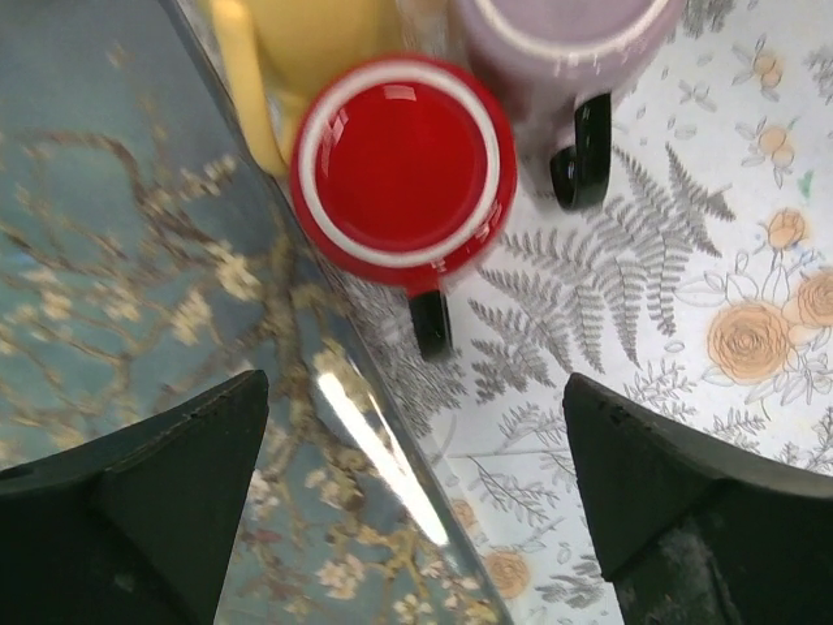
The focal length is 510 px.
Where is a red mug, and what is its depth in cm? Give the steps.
Location: (404, 176)
Edge pixels: (360, 276), (447, 64)
Apparent size = √((447 − 360)² + (276 − 64)²) = 229 px
Actual size ≈ 7.9 cm
Distance = focal length × actual size / apparent size = 510 × 7.9 / 229 = 17.6 cm
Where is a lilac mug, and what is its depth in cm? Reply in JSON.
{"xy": [560, 61], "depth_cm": 16.8}
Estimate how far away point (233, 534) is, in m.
0.123
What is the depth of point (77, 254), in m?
0.271
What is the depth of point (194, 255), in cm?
26.5
